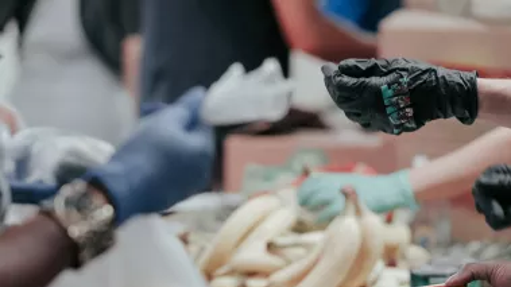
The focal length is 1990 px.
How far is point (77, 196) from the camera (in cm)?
192.5
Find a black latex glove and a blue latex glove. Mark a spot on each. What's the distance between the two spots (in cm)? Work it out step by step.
Black latex glove: pixel (401, 93), depth ≈ 237.4 cm
Blue latex glove: pixel (161, 161), depth ≈ 196.4 cm
Difference across the image ≈ 25.3 cm
Depth difference = 237.4 - 196.4 = 41.0 cm
Distance = √(difference across the image² + depth difference²) = √(25.3² + 41.0²) = 48.2 cm
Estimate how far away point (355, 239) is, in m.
3.40
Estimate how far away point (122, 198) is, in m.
1.93
